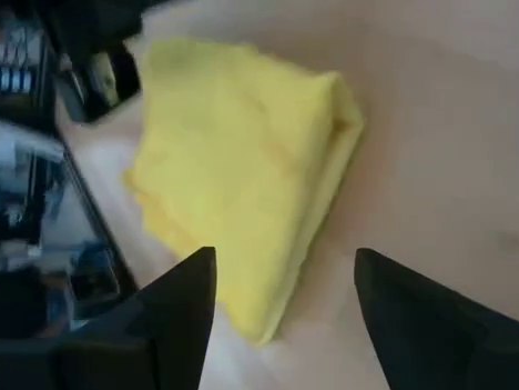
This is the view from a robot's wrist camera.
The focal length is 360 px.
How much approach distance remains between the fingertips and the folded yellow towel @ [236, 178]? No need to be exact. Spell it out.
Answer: Nine centimetres.
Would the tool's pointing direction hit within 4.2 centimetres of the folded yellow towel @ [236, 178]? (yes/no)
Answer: Yes.
